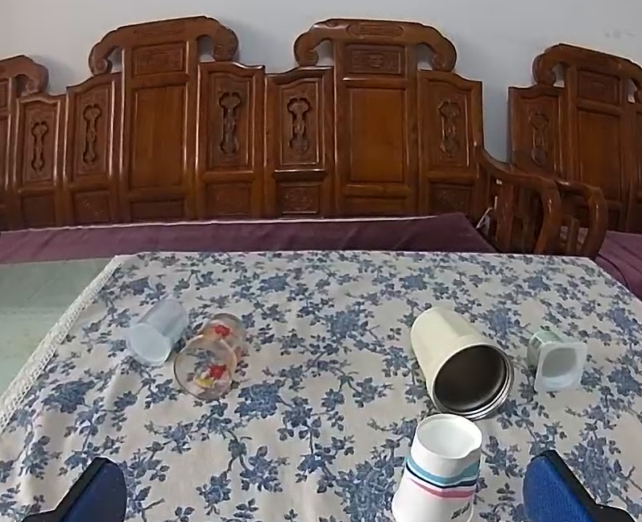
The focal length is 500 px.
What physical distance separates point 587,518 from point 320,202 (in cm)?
151.2

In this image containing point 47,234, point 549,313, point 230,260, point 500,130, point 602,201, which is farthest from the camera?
point 500,130

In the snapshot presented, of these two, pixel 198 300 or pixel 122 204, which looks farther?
pixel 122 204

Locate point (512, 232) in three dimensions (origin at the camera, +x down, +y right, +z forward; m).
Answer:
(-0.084, 0.505, 1.242)

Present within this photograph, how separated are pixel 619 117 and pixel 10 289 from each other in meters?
1.92

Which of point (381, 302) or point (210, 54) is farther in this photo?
point (210, 54)

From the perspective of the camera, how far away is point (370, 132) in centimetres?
155.8

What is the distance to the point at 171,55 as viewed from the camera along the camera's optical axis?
150.4 centimetres

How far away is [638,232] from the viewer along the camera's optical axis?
1551 mm

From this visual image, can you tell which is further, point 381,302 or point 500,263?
point 500,263

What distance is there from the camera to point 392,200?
157.0 cm

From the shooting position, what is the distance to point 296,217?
1.56 metres

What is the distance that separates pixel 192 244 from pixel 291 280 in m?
0.60

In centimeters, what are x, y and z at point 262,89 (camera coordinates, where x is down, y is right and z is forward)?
(-56.2, -19.0, 153.7)

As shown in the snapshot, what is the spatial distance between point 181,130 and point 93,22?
56.3 centimetres

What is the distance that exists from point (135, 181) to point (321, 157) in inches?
24.51

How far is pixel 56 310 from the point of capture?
72.5 cm

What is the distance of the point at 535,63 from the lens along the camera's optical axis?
59.96 inches

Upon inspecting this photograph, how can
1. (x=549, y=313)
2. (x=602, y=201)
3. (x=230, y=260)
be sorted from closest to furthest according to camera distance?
1. (x=549, y=313)
2. (x=230, y=260)
3. (x=602, y=201)

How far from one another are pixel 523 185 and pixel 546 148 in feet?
1.73

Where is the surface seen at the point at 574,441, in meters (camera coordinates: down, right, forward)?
(0.185, 0.271, 0.451)

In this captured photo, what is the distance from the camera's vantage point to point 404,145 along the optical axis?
5.125ft

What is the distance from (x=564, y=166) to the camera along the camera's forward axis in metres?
1.55
